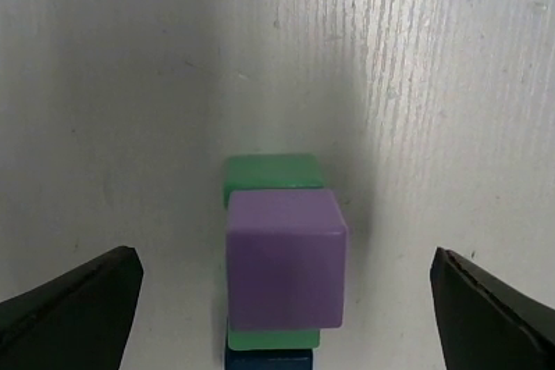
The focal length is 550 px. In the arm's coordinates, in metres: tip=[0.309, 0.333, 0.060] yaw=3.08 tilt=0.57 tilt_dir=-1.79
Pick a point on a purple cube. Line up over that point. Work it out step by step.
Purple cube: at (287, 234)
Spot straight below the gripper: (284, 260)
Error right in the image ≈ -0.001 m
Error up in the image ≈ 0.013 m
Image right, in the arm's axes = (cos(yaw), sin(yaw)) = (cos(3.08), sin(3.08)) = (-0.998, 0.062)
Image up, in the arm's axes = (-sin(yaw), cos(yaw)) = (-0.062, -0.998)
Move = error right * image right + error up * image up = -0.001 * (-0.998, 0.062) + 0.013 * (-0.062, -0.998) = (0.000, -0.013) m
New position = tip + move = (0.309, 0.333) + (0.000, -0.013) = (0.309, 0.320) m
Length of the move = sqrt(0.000^2 + (-0.013)^2) = 0.013 m
Lined up before the move (within 0.02 m)? 0.013 < 0.02, so yes
